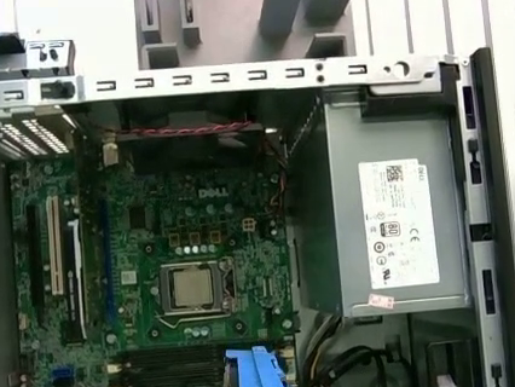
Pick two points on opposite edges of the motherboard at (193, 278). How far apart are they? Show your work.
Real size ≈ 24.2 cm
Edge pixels: (17, 288), (289, 273)
Apparent size = √((289 − 17)² + (288 − 273)²) = 272 px
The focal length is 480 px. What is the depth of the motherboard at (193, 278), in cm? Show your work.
Distance from the camera = focal length × real size ÷ apparent size = 480 × 24.2 ÷ 272 = 42.7 cm
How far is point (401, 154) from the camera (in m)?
0.295
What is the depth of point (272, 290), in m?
0.429
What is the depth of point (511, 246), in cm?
27.9
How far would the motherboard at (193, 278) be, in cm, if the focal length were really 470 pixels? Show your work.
Distance from the camera = focal length × real size ÷ apparent size = 470 × 24.2 ÷ 272 = 41.8 cm
